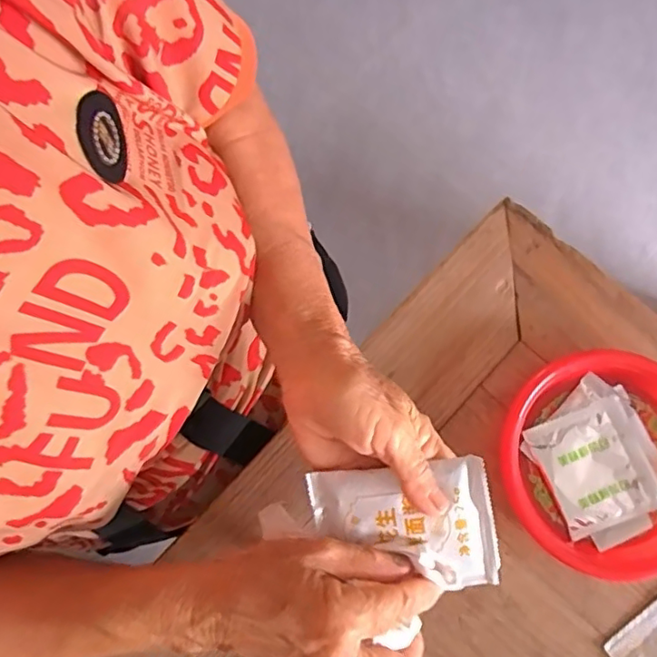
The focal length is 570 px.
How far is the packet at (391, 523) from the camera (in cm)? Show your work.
Edge pixels: (313, 522), (495, 522)
Physical size ~ 10.5 cm
Size in pixels = 495 - 313 = 182 px
Distance from the camera = focal length * physical size / size in pixels = 570 * 10.5 / 182 = 32.9 cm
